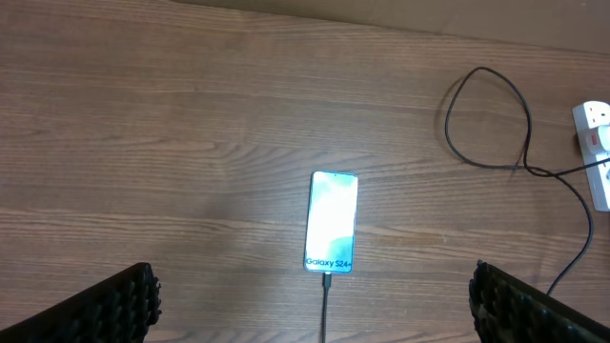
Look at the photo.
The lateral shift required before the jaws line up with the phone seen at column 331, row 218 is four centimetres right.
